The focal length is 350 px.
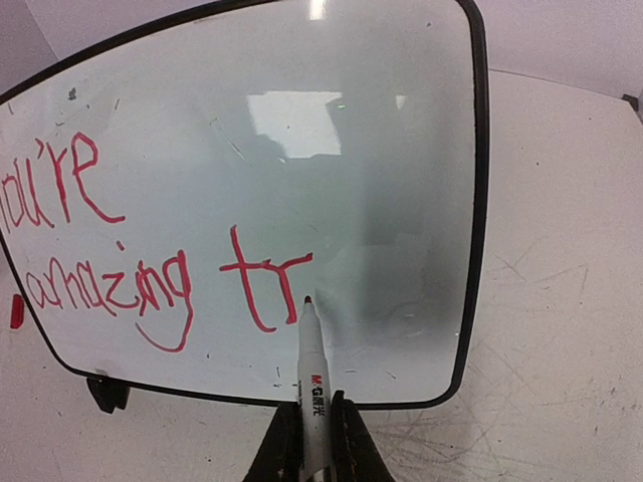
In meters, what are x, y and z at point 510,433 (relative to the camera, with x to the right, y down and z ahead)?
(0.131, 0.127, 0.181)

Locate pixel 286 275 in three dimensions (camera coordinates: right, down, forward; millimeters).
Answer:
(-13, 15, 159)

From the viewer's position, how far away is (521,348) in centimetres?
21.0

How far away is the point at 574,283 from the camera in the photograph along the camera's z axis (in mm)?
226

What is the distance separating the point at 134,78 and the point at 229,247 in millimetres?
90

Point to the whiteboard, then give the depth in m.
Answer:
(332,151), 0.132 m

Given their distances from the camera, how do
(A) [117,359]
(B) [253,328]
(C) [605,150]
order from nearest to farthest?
(B) [253,328]
(A) [117,359]
(C) [605,150]

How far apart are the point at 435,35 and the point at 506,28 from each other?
402 mm

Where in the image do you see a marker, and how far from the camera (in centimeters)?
(312, 386), 9.6 centimeters

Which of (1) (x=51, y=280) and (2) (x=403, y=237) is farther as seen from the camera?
(1) (x=51, y=280)

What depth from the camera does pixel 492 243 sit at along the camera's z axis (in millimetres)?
258

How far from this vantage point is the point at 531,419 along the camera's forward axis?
0.18m

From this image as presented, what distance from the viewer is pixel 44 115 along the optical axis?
0.451 ft

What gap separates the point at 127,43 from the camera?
0.12 meters

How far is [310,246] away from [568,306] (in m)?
0.22

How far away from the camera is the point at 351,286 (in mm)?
157

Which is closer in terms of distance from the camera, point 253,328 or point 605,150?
point 253,328

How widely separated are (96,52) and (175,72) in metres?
0.05

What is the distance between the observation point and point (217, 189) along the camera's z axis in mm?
145
